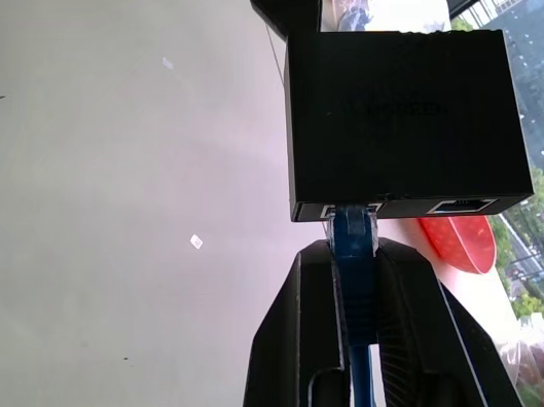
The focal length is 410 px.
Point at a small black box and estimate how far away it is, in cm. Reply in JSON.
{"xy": [405, 123], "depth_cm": 9.3}
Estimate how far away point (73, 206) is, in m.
0.16
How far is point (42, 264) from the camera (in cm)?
14.7
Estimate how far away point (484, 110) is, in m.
0.09
